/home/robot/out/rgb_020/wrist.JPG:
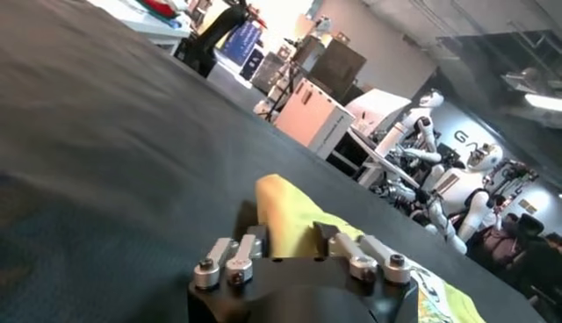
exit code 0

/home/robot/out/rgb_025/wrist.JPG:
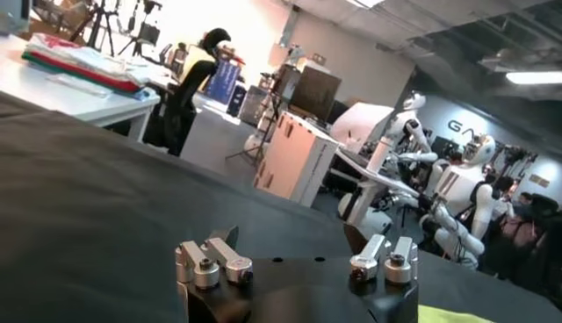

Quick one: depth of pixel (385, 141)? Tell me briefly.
Close to 1459 mm.
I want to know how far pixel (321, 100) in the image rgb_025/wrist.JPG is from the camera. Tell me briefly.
Estimated at 2218 mm.
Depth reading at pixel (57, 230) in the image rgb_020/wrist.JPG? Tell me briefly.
142 mm.
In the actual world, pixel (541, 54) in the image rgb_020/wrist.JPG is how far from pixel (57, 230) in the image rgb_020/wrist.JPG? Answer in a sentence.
That's roughly 7310 mm.
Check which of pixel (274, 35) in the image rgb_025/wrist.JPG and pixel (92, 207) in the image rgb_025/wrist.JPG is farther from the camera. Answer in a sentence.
Pixel (274, 35) in the image rgb_025/wrist.JPG lies farther out.
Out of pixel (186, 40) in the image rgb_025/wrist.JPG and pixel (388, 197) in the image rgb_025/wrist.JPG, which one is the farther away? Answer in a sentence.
Pixel (186, 40) in the image rgb_025/wrist.JPG is more distant.
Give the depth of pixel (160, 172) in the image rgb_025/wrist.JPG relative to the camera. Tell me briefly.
Estimated at 483 mm.
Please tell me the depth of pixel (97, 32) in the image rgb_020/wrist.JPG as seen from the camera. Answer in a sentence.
I'd estimate 406 mm.
